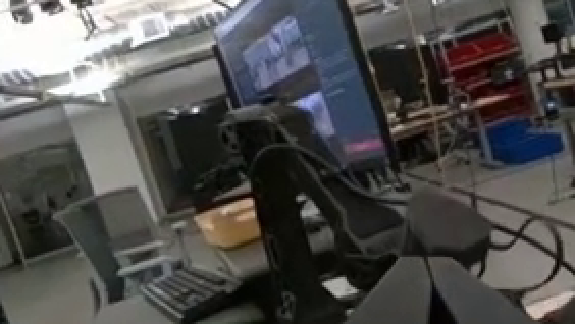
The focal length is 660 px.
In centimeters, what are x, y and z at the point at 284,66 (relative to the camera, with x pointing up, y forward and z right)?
(20.5, 142.9, -0.1)

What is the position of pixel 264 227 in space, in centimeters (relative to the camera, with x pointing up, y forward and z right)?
(-8.0, 81.3, -2.6)

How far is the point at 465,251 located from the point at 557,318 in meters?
0.502

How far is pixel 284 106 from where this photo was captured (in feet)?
2.512

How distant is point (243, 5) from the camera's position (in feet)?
5.007

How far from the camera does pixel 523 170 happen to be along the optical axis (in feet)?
18.755

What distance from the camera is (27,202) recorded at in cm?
535.2

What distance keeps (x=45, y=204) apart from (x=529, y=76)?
406.3 centimetres

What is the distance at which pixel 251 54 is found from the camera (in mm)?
1576

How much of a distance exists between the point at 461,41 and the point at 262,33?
4.330 metres

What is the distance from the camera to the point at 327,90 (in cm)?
128.9

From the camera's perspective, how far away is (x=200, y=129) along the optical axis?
17.664 feet

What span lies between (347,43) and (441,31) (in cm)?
454.3

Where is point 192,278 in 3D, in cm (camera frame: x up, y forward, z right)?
(-27.5, 159.3, -21.8)

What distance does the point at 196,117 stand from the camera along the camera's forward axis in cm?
538.2

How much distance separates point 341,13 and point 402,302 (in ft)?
3.631

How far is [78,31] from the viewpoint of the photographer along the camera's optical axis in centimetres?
526.6

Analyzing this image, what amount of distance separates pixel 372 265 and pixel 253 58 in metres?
1.044
